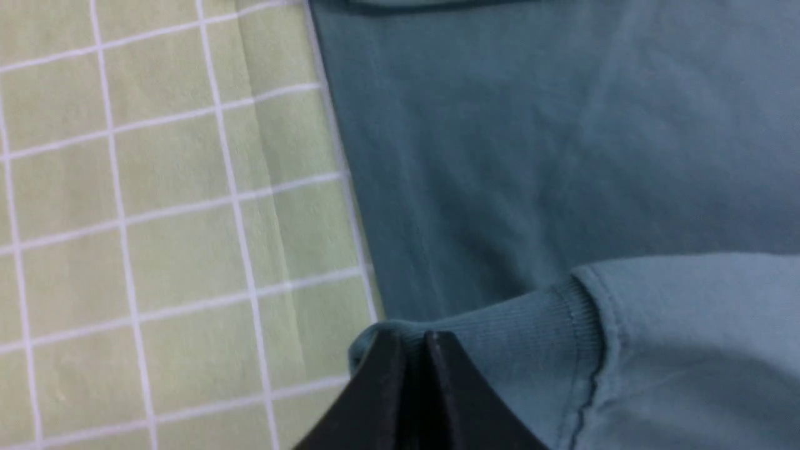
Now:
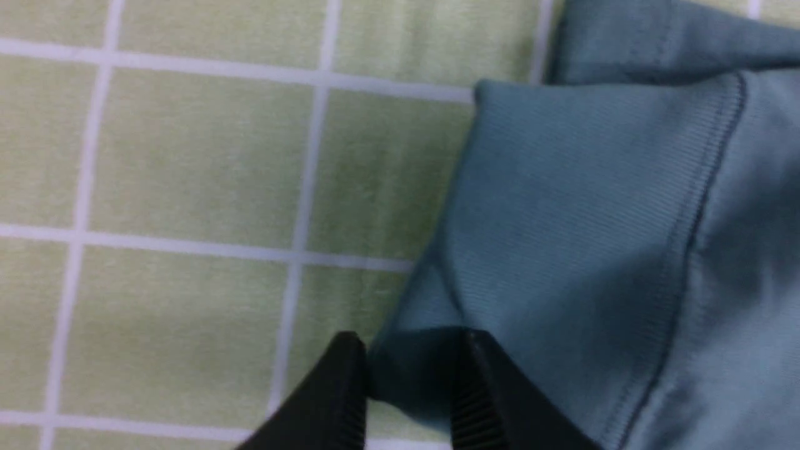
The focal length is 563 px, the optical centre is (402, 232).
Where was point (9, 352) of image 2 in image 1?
[65, 28]
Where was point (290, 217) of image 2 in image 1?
out of view
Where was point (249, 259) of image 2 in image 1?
out of view
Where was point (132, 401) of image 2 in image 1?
[125, 30]
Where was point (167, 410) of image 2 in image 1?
[142, 29]
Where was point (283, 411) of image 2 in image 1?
on the gripper
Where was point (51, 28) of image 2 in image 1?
out of view
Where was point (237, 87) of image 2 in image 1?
out of view
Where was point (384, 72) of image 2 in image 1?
out of view
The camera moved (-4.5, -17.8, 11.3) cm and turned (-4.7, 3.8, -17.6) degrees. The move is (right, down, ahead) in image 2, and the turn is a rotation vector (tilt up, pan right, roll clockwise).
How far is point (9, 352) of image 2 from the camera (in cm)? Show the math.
Same point in image 1: (65, 28)
Lens distortion: small
Corrected for the turn = (65, 28) rotated by (4.7, -3.8, 17.6) degrees = (90, -143)
Parallax in y = -143 - 352 = -495 px
Pixels from centre = -143 - 232 = -375 px
Depth = (focal length × move down - pixels from centre × move ahead) / parallax = (563 × (-17.8) - (-375) × 11.3) / (-495) = (-10021.4 - (-4237.5)) / (-495) = -5783.9 / (-495) = 11.7 cm
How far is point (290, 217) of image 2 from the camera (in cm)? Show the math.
Same point in image 1: out of view, so can't triangulate
Estimated depth ≈ 12.1 cm
